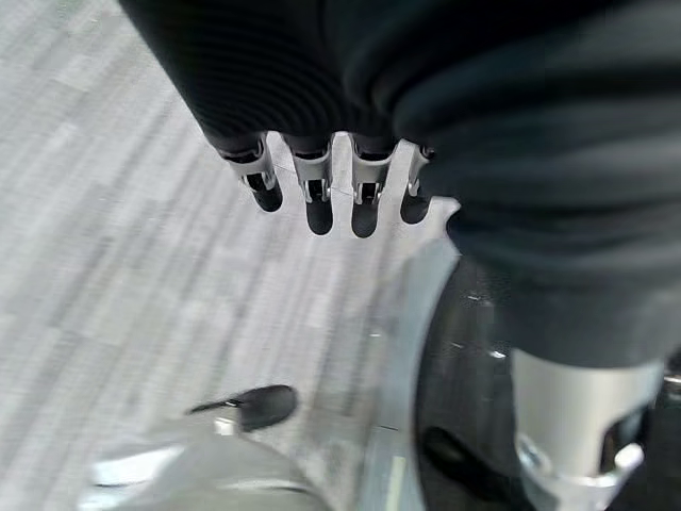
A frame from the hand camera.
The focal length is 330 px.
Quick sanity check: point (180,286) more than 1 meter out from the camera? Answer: No
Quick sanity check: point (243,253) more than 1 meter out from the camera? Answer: No
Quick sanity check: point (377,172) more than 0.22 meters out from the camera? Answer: No
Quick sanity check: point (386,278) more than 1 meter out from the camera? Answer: No
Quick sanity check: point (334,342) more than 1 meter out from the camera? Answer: No
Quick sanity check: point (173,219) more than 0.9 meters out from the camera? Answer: No
